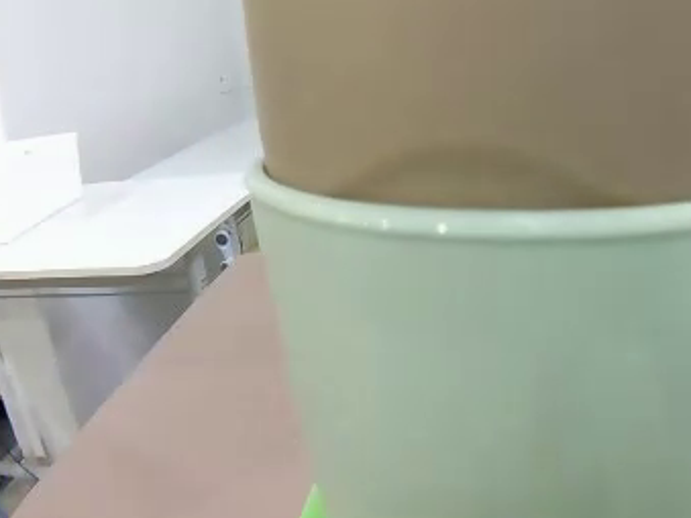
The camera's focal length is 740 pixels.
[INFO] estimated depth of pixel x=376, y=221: 7 cm
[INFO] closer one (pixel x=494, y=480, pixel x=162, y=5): pixel x=494, y=480
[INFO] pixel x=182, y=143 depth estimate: 299 cm
